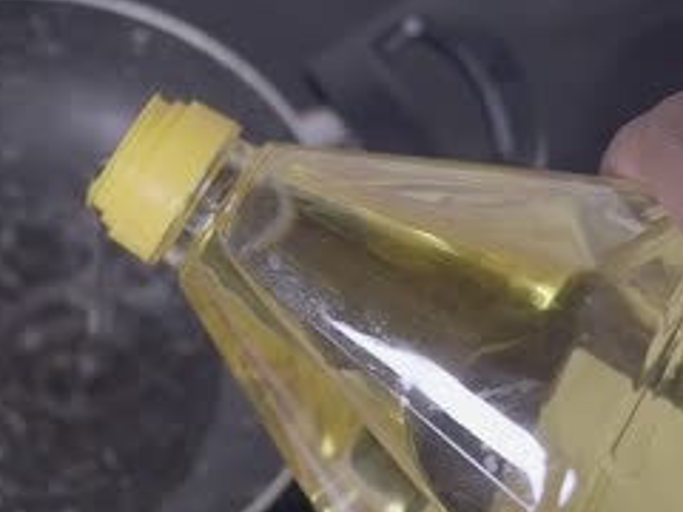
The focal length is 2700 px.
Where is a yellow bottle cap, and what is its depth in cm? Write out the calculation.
Pixel: (157, 174)
Edge pixels: (118, 240), (200, 106)
Apparent size = sqrt((200 - 118)^2 + (240 - 106)^2) = 157 px
Real size: about 3.8 cm
Depth = focal length * real size / apparent size = 2700 * 3.8 / 157 = 65.4 cm
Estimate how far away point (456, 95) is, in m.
0.817
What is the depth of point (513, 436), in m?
0.667
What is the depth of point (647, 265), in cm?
67.8
